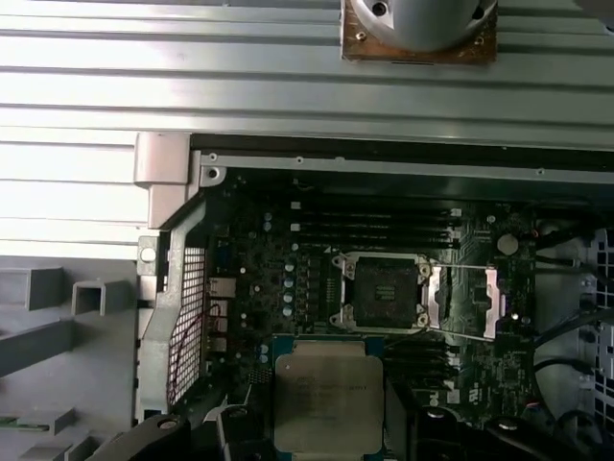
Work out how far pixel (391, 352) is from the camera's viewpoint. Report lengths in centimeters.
35.7 centimeters
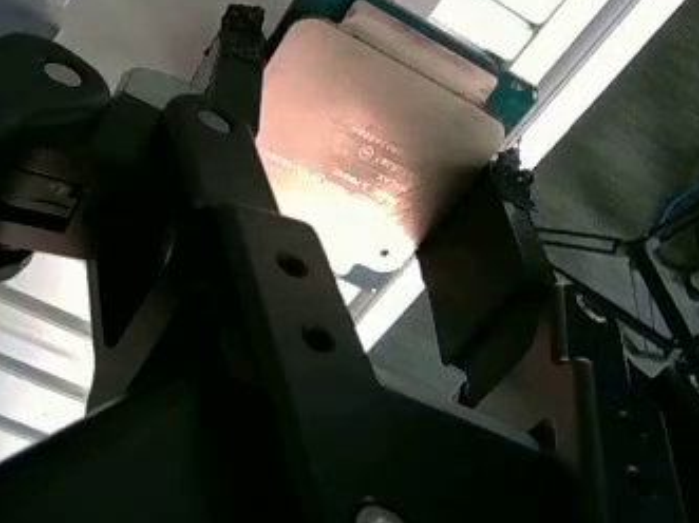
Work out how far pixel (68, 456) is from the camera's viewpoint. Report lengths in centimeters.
6.6 centimeters
